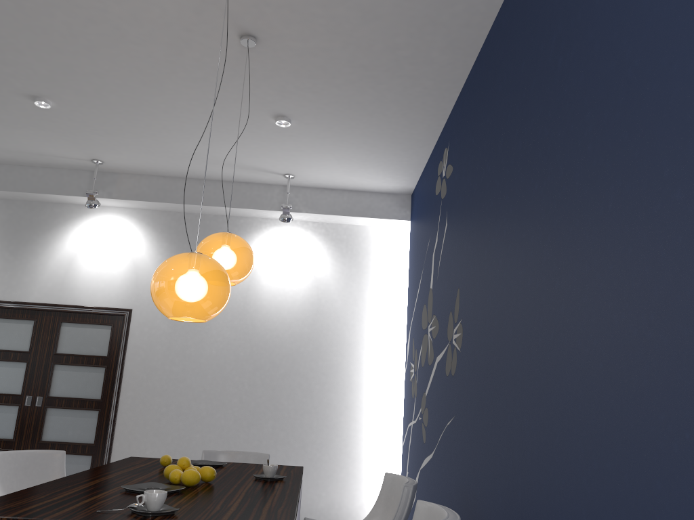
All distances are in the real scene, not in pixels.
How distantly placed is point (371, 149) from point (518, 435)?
11.3 feet

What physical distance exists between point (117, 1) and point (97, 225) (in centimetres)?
357

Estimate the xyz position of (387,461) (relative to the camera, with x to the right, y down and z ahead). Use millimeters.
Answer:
(424, 2120, 6320)

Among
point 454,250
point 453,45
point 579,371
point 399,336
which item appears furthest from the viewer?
point 399,336

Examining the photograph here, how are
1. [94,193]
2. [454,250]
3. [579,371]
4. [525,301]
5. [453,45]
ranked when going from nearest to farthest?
[579,371] < [525,301] < [453,45] < [454,250] < [94,193]

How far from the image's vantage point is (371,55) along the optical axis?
13.4 ft

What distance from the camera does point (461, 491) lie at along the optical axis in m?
3.62

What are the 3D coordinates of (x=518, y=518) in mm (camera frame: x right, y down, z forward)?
(747, 1124, 2613)

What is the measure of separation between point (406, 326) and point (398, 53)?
3125 mm

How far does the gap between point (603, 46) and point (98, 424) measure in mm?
5962

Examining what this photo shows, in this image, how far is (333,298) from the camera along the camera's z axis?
6.68m

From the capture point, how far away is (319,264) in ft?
22.2

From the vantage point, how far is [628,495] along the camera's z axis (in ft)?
5.69

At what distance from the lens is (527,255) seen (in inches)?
108

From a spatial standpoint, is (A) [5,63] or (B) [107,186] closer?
(A) [5,63]

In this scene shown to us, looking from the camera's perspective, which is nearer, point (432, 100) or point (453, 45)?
point (453, 45)

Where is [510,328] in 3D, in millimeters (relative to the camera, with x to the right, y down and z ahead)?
(791, 332, 2905)

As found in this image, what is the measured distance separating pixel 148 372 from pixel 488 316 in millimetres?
4327

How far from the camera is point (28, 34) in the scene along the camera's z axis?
407cm

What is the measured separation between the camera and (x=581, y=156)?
223cm

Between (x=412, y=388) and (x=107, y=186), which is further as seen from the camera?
(x=107, y=186)

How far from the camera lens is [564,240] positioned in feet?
7.65

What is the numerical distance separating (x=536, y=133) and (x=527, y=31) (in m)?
0.60
